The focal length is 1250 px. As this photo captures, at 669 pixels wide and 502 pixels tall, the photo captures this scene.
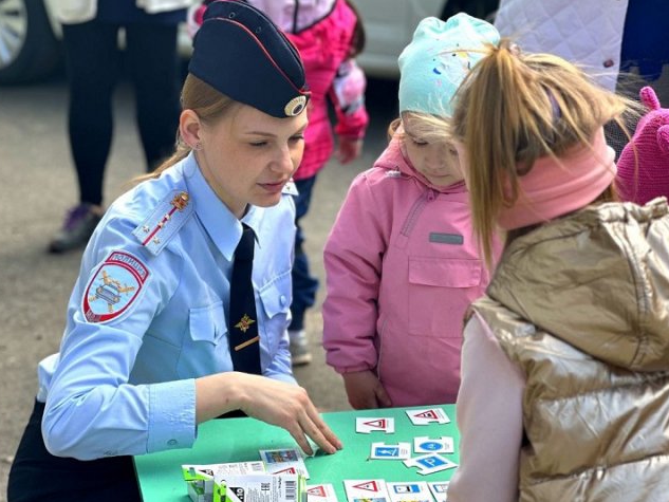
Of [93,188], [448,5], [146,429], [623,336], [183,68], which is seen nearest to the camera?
[623,336]

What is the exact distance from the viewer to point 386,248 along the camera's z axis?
2.88m

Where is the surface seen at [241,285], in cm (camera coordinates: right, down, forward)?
(-19, 7, 253)

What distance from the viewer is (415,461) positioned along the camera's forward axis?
7.48 ft

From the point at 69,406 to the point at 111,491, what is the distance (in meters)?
0.33

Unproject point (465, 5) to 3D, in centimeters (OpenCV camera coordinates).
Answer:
(65, -122, 621)

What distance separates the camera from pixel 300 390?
232 centimetres

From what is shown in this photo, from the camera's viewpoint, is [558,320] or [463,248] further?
[463,248]

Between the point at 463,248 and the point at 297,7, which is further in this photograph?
the point at 297,7

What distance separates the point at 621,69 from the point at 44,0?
449 cm

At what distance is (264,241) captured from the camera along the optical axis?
265 centimetres

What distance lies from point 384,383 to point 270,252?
1.53 ft

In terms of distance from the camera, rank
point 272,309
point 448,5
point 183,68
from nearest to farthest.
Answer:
point 272,309
point 448,5
point 183,68

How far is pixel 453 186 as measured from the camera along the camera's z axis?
2824 millimetres

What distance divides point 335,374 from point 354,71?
1.05 m

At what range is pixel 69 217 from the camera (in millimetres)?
5201

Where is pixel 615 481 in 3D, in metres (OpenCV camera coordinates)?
(0.38, 0.31, 1.69)

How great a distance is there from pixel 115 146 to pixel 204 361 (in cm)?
420

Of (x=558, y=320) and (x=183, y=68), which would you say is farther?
(x=183, y=68)

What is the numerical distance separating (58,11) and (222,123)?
8.87ft

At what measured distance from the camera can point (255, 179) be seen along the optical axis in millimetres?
2477

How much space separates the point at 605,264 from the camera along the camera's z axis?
166 centimetres

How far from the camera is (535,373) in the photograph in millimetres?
1671
